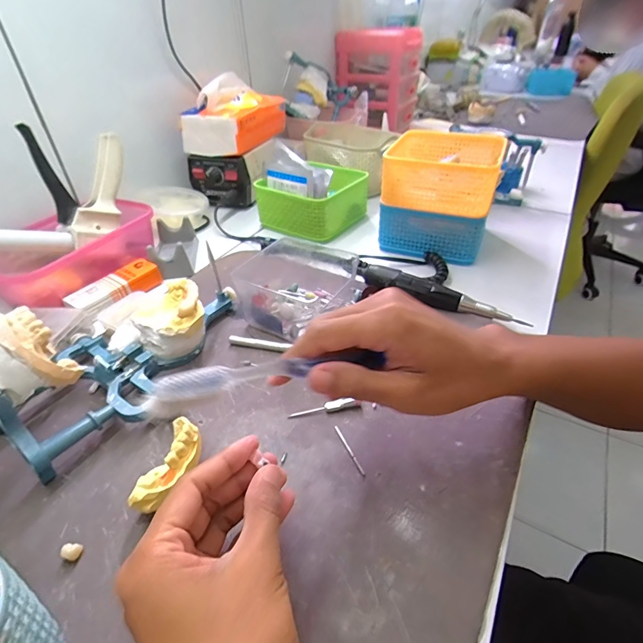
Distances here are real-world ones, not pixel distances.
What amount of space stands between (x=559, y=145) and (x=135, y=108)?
876 mm

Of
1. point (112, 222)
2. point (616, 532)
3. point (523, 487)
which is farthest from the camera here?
point (523, 487)

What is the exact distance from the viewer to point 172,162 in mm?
693

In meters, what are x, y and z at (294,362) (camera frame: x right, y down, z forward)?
(-0.015, 0.023, 0.219)

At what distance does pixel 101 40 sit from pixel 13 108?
0.641 ft

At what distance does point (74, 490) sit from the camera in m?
0.27

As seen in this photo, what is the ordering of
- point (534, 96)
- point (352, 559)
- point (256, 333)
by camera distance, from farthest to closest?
point (534, 96)
point (256, 333)
point (352, 559)

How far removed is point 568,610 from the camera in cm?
41.2

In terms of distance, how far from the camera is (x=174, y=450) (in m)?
0.26

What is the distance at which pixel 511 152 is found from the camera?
2.072 feet

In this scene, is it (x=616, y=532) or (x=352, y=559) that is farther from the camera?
(x=616, y=532)

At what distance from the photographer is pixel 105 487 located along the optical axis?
0.27 metres

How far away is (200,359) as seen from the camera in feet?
1.20

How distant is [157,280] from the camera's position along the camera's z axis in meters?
0.47

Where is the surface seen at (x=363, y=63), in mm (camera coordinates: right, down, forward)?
(107, -657, 985)

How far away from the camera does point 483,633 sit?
0.20 metres

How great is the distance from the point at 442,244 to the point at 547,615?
0.42 metres

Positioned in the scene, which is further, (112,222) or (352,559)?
(112,222)

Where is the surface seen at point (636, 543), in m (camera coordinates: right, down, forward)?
(0.588, 0.413, 0.721)

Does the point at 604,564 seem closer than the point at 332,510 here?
No

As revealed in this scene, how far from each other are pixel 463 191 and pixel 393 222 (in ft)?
0.30

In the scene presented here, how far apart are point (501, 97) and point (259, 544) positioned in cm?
163.1

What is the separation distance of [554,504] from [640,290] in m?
1.31
